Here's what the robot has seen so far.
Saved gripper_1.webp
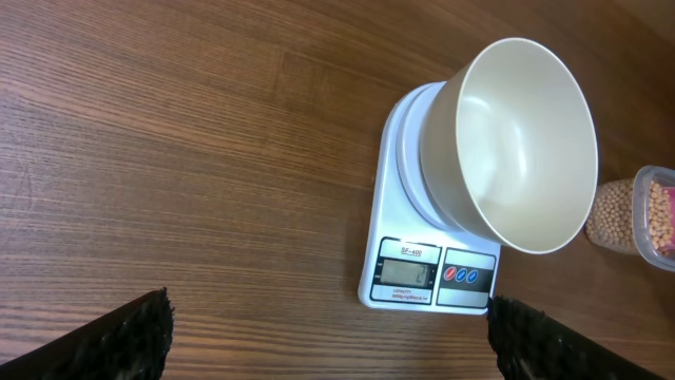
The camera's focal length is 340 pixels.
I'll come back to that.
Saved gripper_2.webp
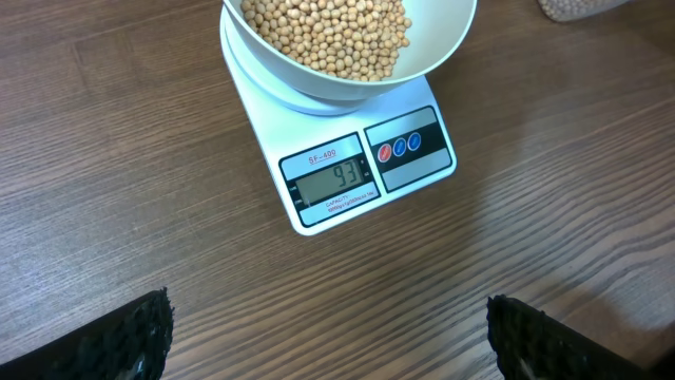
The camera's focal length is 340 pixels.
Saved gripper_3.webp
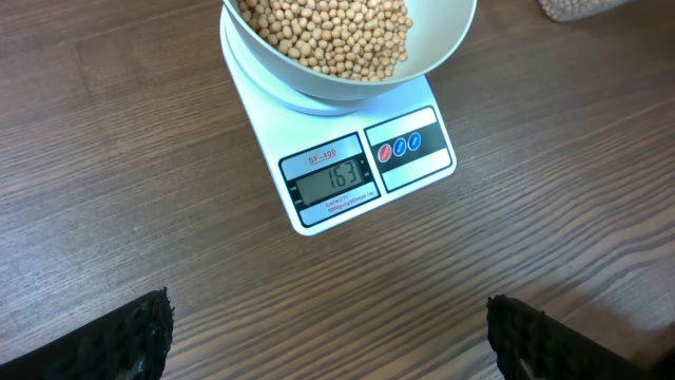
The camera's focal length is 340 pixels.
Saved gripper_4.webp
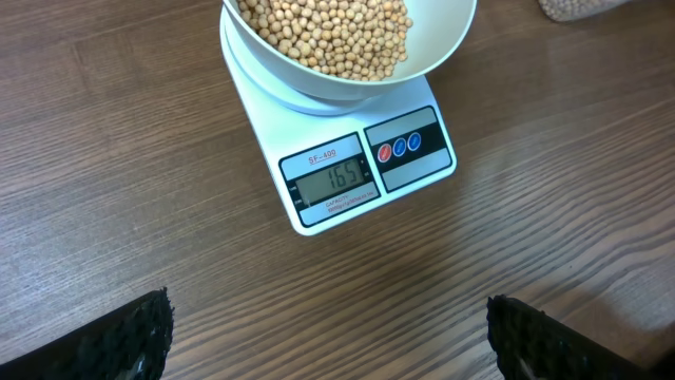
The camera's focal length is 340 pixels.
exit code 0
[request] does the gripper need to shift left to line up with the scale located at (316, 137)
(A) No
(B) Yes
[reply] (B)
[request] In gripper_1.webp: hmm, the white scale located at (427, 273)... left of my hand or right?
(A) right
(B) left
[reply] (A)
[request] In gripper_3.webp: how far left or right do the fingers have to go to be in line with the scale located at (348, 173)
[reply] 0.8 centimetres right
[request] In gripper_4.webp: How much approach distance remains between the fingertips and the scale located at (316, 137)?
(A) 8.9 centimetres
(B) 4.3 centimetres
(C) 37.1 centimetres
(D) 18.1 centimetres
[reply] (D)
